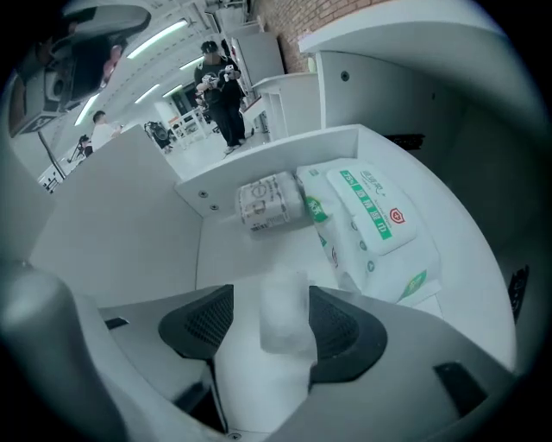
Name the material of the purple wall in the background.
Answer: It's not purple; it's reddish-brown brick.
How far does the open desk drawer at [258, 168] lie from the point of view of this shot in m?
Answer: about 0.174 metres
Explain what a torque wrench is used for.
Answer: A torque wrench is used to tighten bolts or nuts to a specific torque.
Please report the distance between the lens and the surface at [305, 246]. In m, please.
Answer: about 0.162 metres
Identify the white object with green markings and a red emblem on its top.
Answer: A pack of wipes
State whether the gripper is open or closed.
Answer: Open
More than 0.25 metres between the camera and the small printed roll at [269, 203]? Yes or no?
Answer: no
